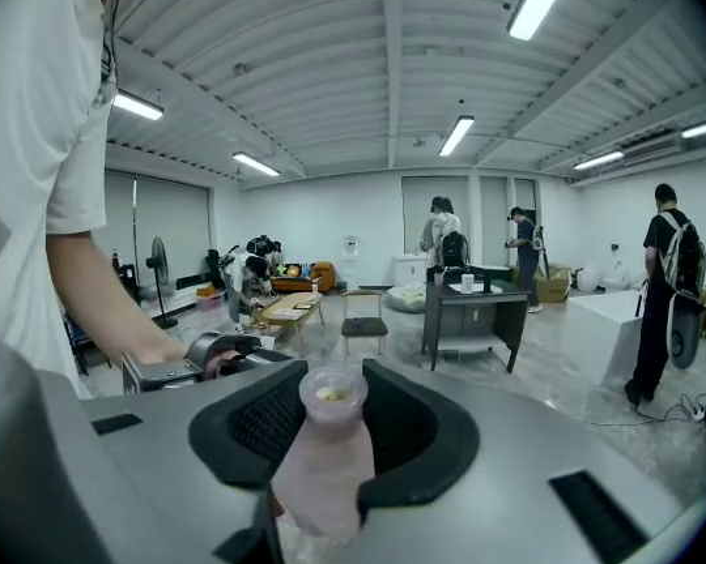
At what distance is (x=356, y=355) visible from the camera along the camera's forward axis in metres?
2.050

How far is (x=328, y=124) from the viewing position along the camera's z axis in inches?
95.05

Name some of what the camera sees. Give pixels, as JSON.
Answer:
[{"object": "small pale pink bottle", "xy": [324, 469]}]

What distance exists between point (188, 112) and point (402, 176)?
4205 millimetres

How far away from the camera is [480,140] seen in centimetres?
281.7

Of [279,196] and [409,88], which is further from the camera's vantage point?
[279,196]

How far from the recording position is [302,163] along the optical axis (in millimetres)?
3849

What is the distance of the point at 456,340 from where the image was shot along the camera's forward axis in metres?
1.818

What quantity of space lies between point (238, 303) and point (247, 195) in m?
3.800

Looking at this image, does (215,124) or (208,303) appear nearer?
(215,124)

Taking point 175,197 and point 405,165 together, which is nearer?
point 175,197

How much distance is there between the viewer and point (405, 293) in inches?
138.53

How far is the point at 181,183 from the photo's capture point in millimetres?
2847

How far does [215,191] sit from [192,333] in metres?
3.282

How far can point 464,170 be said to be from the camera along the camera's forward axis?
12.902 feet

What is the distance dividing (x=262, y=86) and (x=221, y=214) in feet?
11.236

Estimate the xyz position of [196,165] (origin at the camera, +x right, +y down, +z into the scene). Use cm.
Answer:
(-316.4, -234.7, 290.0)

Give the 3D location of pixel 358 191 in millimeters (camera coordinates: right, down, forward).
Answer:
(159, -2122, 4332)
